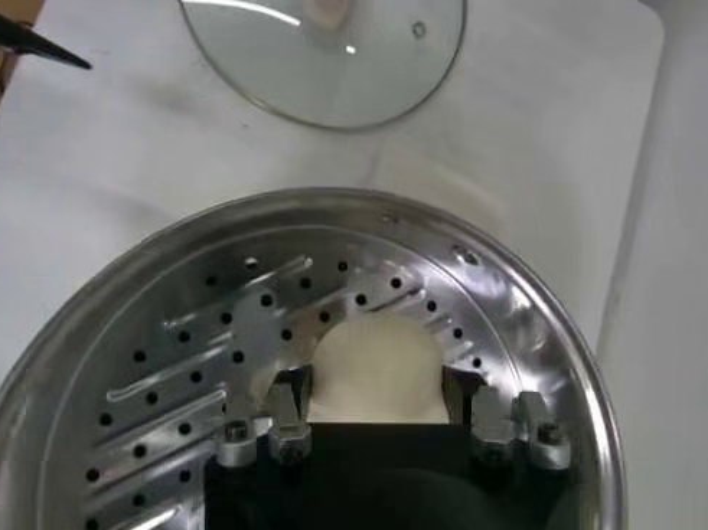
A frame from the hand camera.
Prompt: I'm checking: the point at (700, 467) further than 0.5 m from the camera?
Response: no

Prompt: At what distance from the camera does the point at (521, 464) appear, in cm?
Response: about 14.5 cm

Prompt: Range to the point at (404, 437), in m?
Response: about 0.155 m

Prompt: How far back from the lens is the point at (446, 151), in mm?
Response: about 467 mm

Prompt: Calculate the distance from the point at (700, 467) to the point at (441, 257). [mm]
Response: about 295 mm

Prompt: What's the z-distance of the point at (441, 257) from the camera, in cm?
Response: about 26.6 cm

